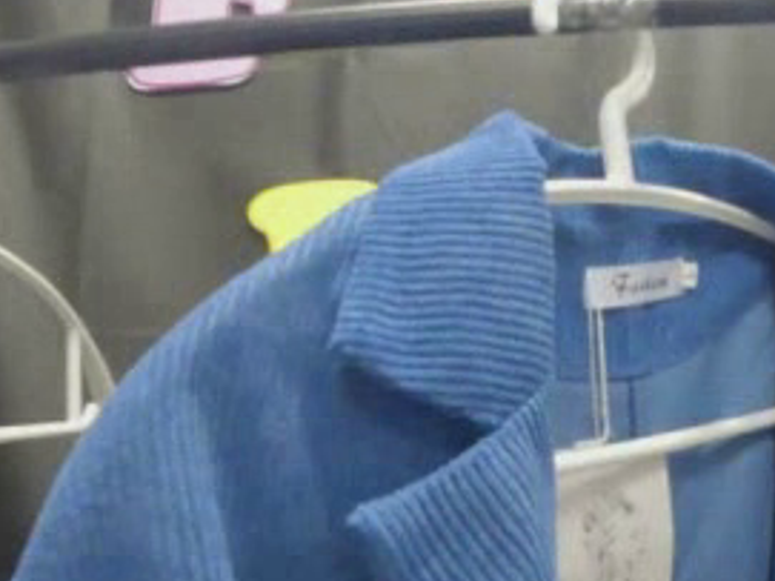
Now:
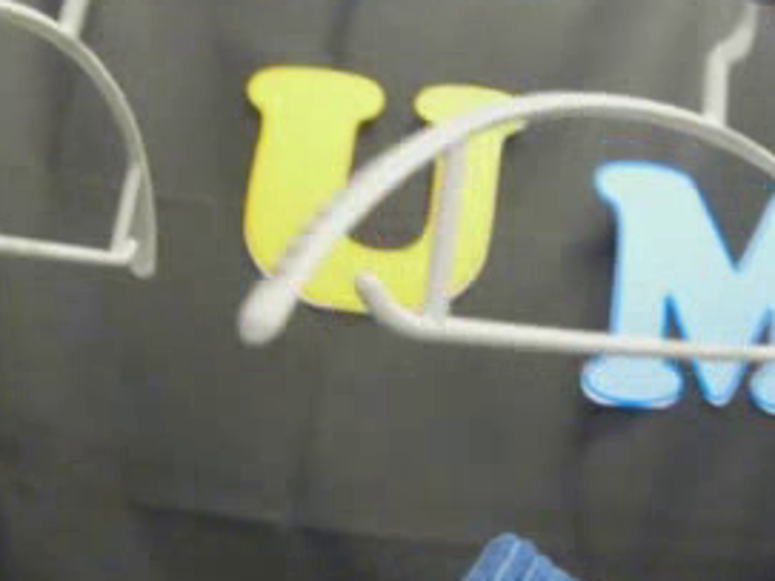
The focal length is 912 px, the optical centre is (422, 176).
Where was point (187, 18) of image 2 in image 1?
[175, 154]
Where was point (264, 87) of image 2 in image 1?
[263, 208]
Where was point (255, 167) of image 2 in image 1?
hidden
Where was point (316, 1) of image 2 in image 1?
[302, 111]
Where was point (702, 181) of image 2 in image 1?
hidden
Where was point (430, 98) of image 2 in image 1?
hidden
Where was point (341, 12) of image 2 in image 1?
[327, 118]
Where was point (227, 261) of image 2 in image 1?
hidden
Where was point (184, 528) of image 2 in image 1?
out of view
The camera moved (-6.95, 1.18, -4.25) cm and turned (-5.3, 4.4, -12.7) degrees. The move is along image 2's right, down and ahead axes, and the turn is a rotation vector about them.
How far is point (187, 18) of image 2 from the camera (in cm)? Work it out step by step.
Match in image 1: (175, 154)
Lens distortion: too large to triangulate
Depth ≈ 111.6 cm
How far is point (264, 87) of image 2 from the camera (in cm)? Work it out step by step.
Match in image 1: (263, 208)
Lens distortion: too large to triangulate
Depth ≈ 110.5 cm
